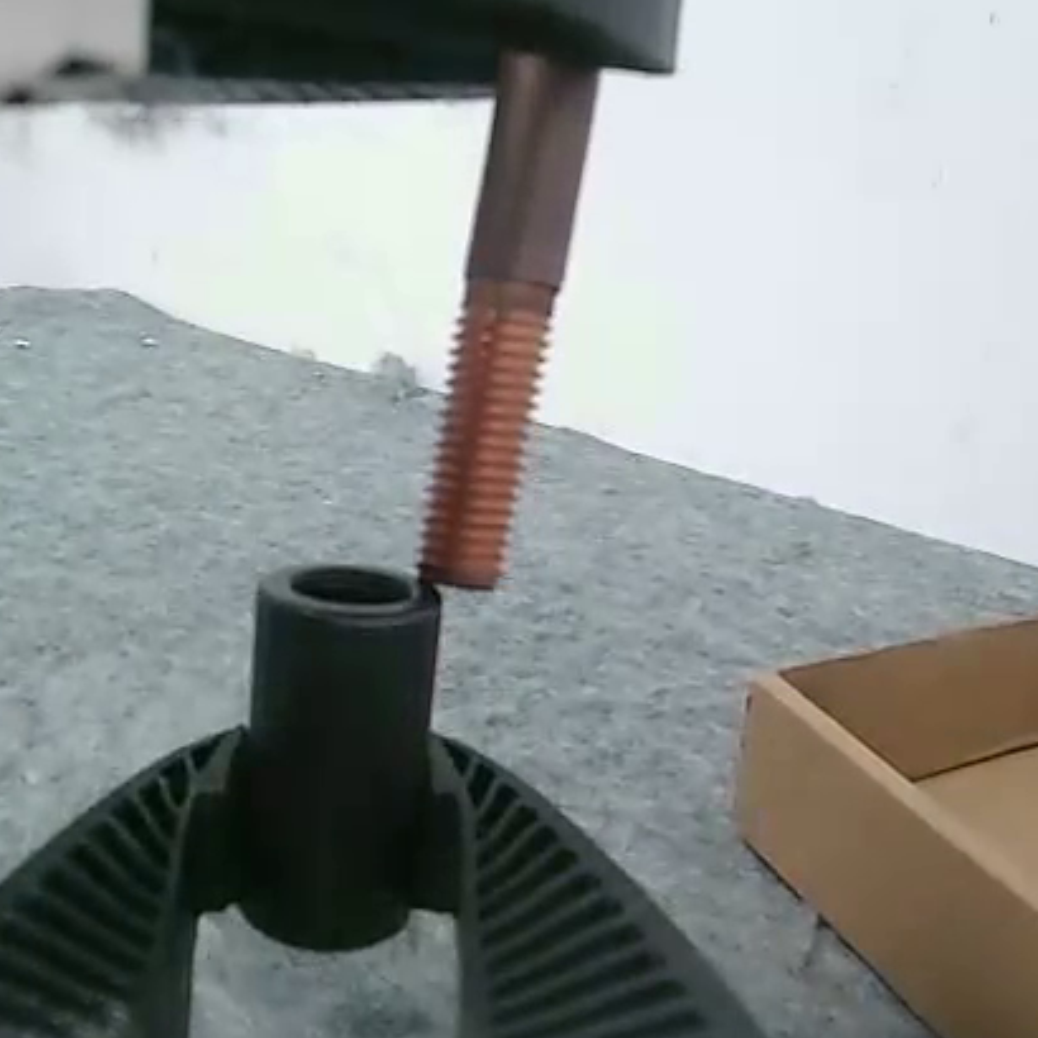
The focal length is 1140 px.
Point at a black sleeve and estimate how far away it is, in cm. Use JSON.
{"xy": [335, 727], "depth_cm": 11.1}
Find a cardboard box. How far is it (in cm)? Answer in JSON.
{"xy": [902, 793], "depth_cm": 19.4}
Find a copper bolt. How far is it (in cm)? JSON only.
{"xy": [492, 424], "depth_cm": 11.1}
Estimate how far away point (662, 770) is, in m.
0.265
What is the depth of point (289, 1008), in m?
0.200
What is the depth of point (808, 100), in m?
0.390
